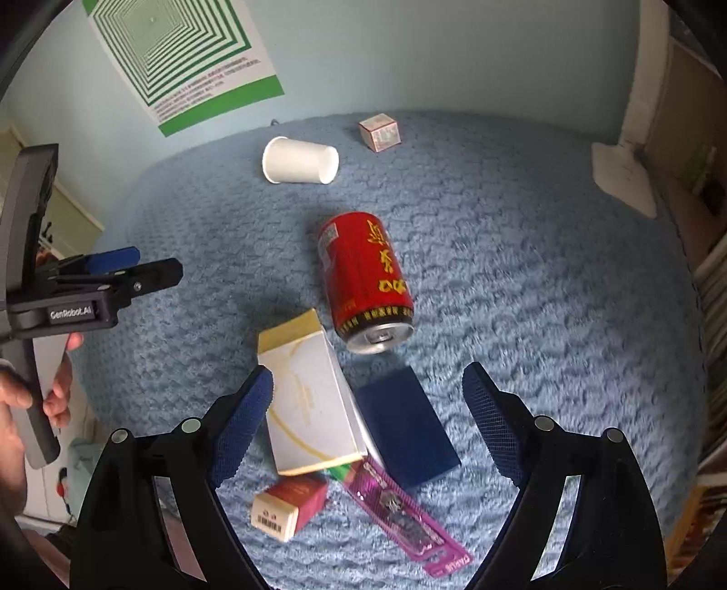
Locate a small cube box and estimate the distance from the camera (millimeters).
(x=380, y=131), 351mm
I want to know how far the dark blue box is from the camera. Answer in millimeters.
About 191mm from the camera.
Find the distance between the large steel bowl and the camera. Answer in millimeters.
The camera can't see the large steel bowl from here.
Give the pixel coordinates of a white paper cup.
(x=299, y=160)
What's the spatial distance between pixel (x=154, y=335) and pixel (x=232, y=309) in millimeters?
About 163mm, straight-line.
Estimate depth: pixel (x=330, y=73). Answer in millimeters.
It's 373mm away.
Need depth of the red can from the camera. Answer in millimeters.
About 207mm from the camera.
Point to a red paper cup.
I can't tell, because I don't see any red paper cup.
